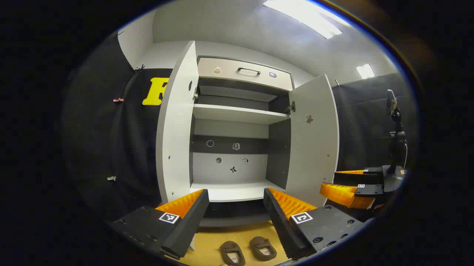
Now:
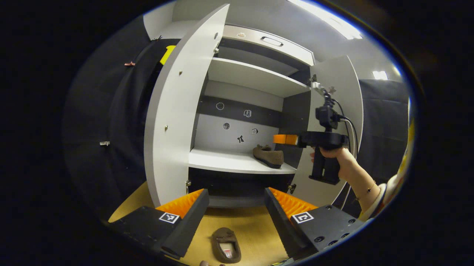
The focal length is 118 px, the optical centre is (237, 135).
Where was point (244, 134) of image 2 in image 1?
[235, 165]
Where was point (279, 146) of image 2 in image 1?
[269, 170]
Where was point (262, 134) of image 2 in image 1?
[252, 162]
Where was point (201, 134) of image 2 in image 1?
[197, 170]
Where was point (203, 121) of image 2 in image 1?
[197, 159]
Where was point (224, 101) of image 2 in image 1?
[213, 138]
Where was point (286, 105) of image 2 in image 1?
[272, 131]
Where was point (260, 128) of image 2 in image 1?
[250, 157]
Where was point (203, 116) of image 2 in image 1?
[196, 154]
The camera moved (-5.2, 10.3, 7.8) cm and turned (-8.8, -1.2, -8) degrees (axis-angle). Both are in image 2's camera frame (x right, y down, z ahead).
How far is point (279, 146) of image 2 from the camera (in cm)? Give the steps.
In image 1: (269, 170)
Lens distortion: too large to triangulate
Depth ≈ 67.9 cm
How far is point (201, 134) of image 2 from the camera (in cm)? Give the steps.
In image 1: (197, 170)
Lens distortion: too large to triangulate
Depth ≈ 64.2 cm
